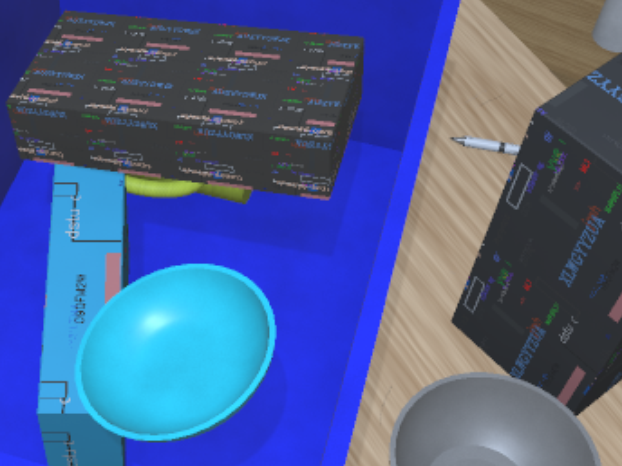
depth of the box at column 192, row 102
I need it in centimetres. Number only.
58.1
Checking: how far is pixel column 178, row 11 from my camera right now, in centimetres? Number only.
70.5
distance from pixel column 243, row 82 to the box at column 192, row 102, in centimetres? Number only.
3.1
